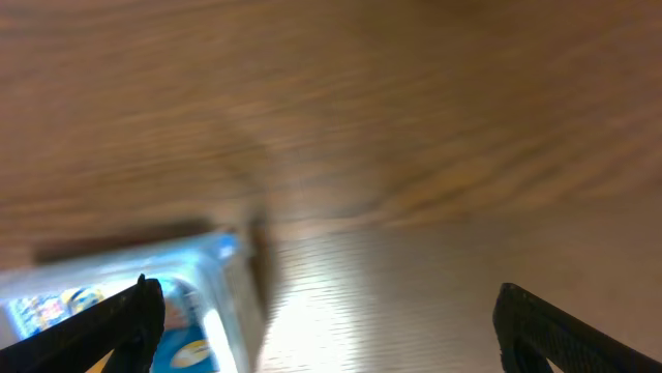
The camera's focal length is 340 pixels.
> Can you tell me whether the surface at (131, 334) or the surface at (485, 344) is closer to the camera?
the surface at (131, 334)
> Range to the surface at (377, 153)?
roughly 10.6 in
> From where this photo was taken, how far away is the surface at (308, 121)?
roughly 10.5 in
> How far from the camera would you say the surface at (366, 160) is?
roughly 10.6 in
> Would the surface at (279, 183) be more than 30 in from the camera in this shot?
no
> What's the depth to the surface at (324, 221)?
roughly 11.1 in
